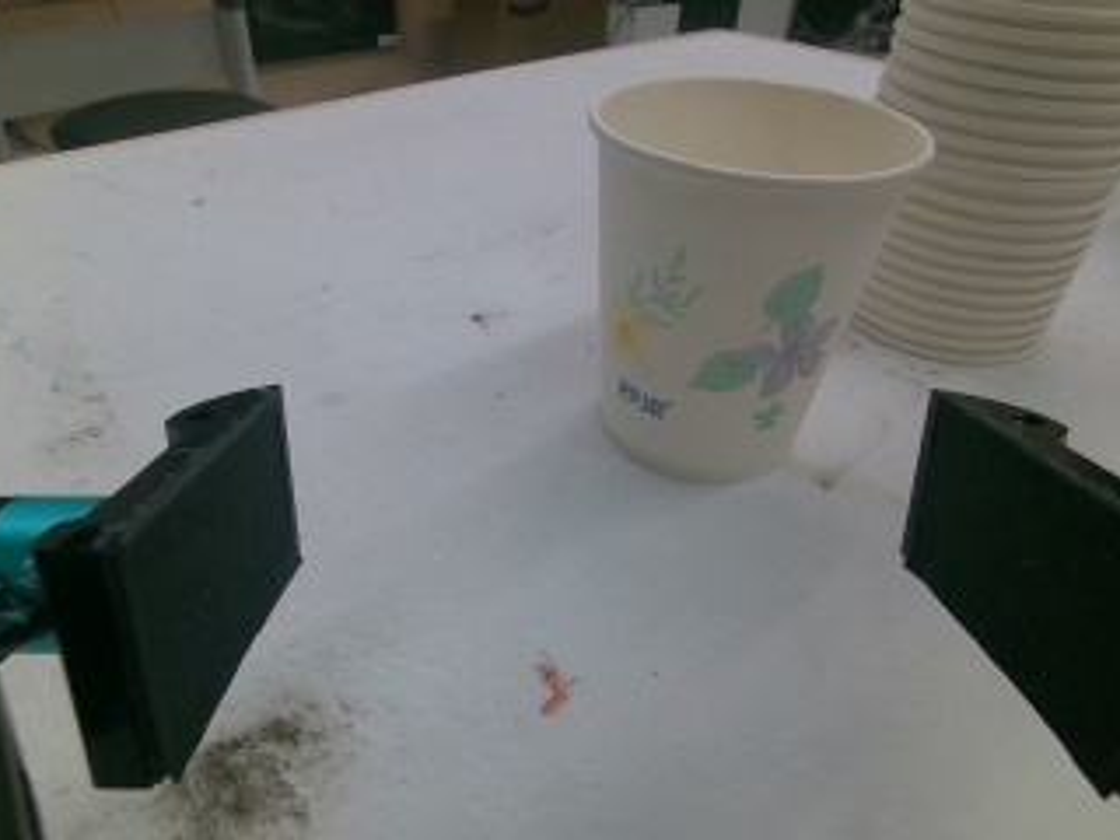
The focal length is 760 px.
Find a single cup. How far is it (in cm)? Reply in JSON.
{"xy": [750, 271], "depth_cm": 15.0}
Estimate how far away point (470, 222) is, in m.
0.315
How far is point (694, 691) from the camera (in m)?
0.144
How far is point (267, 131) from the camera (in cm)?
40.2
